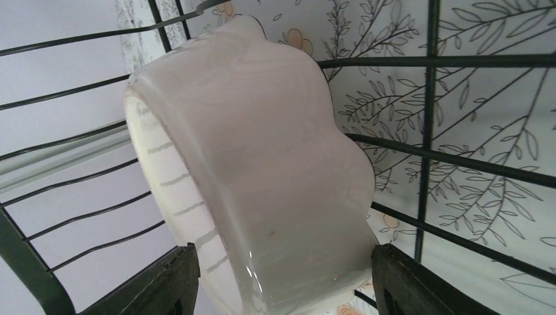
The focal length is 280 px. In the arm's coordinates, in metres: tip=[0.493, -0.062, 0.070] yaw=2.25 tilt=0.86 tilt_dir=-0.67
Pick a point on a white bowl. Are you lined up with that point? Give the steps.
White bowl: pixel (262, 184)
Where the gripper would land, going straight down: (382, 183)
Gap right in the picture ≈ -0.001 m
Gap up in the picture ≈ 0.035 m
Picture right, in the arm's axes = (cos(yaw), sin(yaw)) = (cos(2.25), sin(2.25)) = (-0.628, 0.778)
Picture up, in the arm's axes = (-sin(yaw), cos(yaw)) = (-0.778, -0.628)
Move = gap right × picture right + gap up × picture up = -0.001 × (-0.628, 0.778) + 0.035 × (-0.778, -0.628) = (-0.027, -0.023) m
Goal = tip + move = (0.493, -0.062) + (-0.027, -0.023) = (0.466, -0.085) m
Distance to move = √((-0.027)² + (-0.023)²) = 0.035 m
Lined up (within 0.02 m)? 0.035 ≥ 0.02, so no
